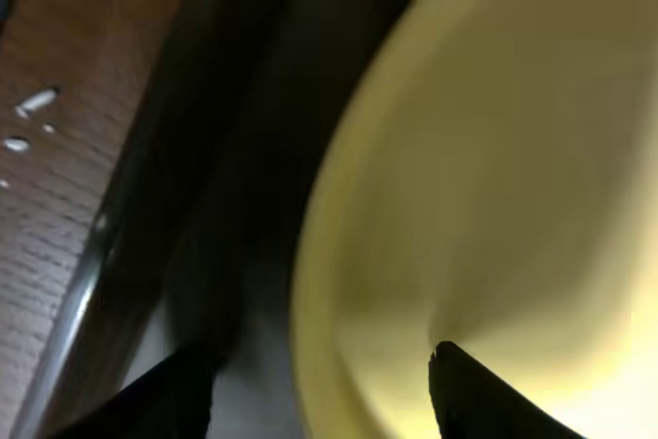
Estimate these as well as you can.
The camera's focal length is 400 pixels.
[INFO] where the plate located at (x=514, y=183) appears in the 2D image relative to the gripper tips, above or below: Above.
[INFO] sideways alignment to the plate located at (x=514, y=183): Right by 48mm.
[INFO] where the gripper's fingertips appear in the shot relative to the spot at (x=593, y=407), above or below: Above.
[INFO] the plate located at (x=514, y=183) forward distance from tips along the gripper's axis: 20mm.
